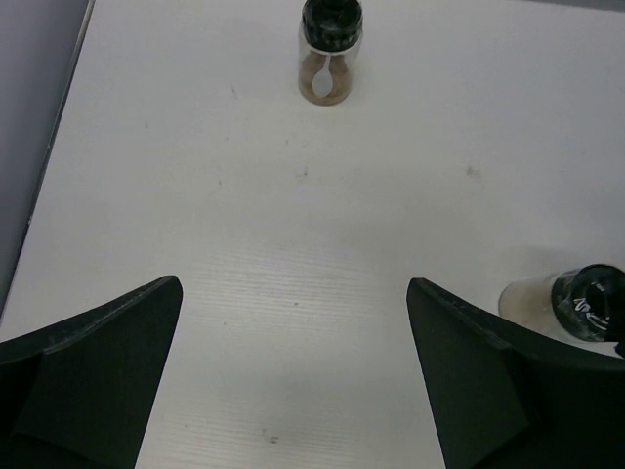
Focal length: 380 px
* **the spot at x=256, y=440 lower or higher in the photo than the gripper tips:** lower
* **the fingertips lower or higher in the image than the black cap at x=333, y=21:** lower
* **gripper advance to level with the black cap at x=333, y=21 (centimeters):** 29
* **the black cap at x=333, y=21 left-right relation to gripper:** right
